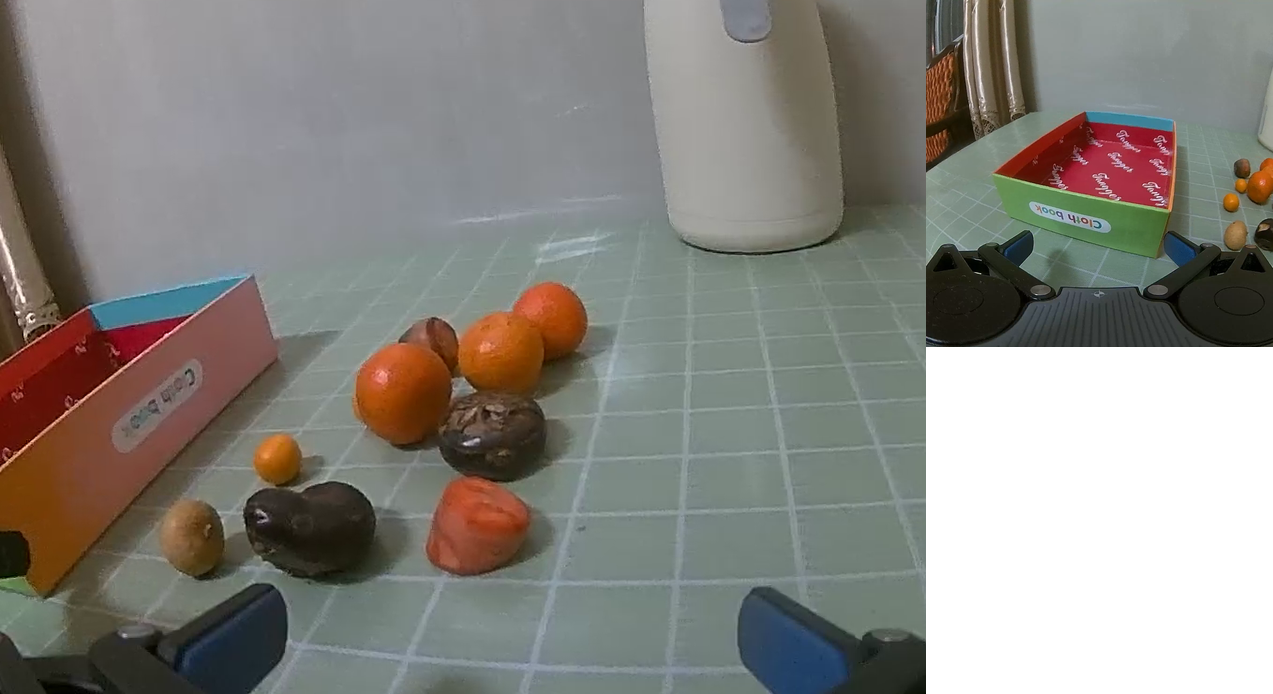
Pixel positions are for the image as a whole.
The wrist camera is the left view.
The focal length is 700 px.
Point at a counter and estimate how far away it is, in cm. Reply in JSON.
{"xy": [861, 448], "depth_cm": 23.5}
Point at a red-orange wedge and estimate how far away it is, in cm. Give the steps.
Location: (477, 524)
Edge pixels: (463, 575), (494, 483)
Span in the image = √((494 − 463)² + (575 − 483)²) = 97 px
Actual span ≈ 3.1 cm
Depth = focal length × actual span / span in the image = 700 × 3.1 / 97 = 22.4 cm
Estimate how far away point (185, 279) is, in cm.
73.5
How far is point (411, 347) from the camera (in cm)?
29.0
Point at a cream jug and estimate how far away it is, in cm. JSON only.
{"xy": [741, 73], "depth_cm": 37.0}
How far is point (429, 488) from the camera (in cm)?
27.0
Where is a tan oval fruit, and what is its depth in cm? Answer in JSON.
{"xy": [193, 534], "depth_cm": 23.4}
